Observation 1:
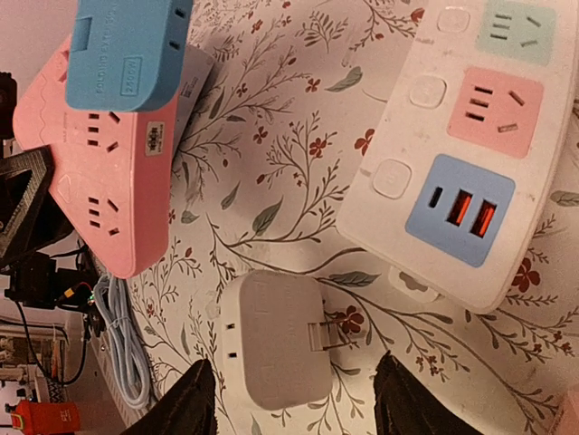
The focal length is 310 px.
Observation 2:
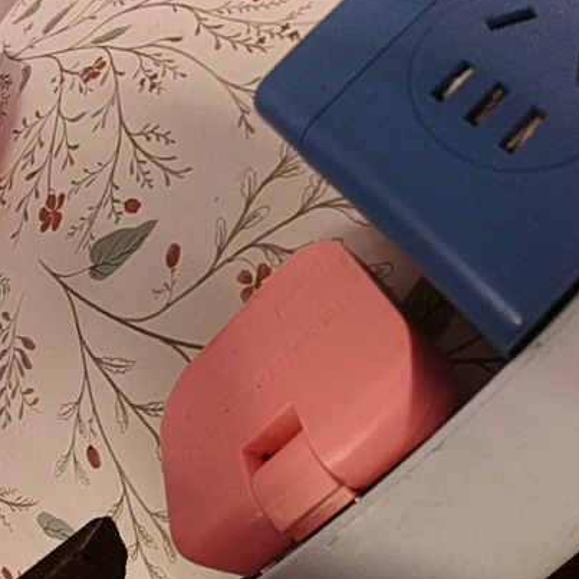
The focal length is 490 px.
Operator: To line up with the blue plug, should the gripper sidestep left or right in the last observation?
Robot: right
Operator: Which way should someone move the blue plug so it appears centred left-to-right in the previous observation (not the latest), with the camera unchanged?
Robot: right
